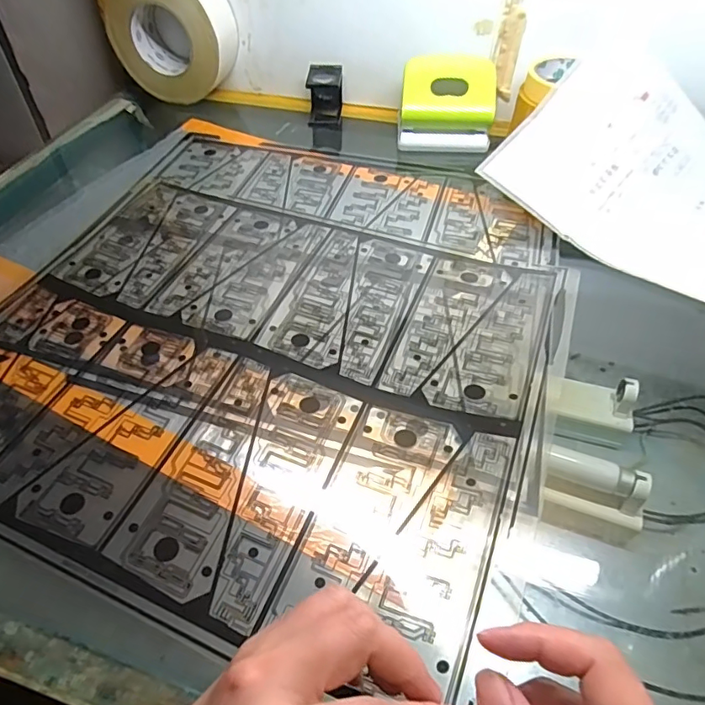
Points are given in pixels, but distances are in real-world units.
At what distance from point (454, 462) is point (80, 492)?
0.728 feet

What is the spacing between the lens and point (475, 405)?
13.13 inches

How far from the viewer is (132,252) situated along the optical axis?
0.44m

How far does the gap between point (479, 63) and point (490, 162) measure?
160 millimetres

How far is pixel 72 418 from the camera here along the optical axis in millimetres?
325

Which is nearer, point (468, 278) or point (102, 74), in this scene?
point (468, 278)

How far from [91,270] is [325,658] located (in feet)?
1.22

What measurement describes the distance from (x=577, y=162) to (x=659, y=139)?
3.86 inches

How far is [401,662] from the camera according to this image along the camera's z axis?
0.20m

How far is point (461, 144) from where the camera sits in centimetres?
58.0

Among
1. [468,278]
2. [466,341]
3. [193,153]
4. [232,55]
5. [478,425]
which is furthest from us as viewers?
[232,55]

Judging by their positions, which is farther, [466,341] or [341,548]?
[466,341]

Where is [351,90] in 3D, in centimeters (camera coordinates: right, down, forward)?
(-0.3, -32.5, 63.4)

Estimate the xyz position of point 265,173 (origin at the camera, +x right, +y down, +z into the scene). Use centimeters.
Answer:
(-9.2, -18.7, 53.0)

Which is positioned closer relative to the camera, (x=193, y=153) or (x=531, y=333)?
(x=531, y=333)

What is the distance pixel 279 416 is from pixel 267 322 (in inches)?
3.43

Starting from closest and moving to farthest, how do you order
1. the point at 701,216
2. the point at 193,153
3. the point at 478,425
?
the point at 478,425 < the point at 701,216 < the point at 193,153

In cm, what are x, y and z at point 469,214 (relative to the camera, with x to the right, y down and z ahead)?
(10.9, -13.0, 48.4)

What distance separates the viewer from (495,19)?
21.28 inches

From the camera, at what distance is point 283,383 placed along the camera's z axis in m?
0.35

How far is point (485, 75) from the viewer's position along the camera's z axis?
548mm

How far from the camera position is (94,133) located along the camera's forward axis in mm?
626

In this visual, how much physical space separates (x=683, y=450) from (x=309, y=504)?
408 millimetres
